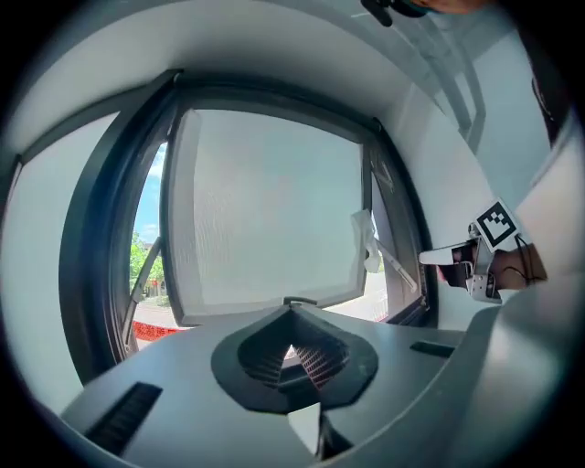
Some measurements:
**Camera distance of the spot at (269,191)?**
Depth: 457 mm.

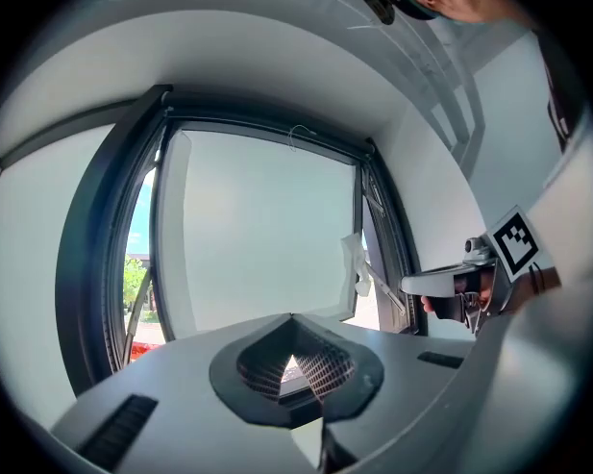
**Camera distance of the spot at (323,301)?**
Depth: 599 mm.

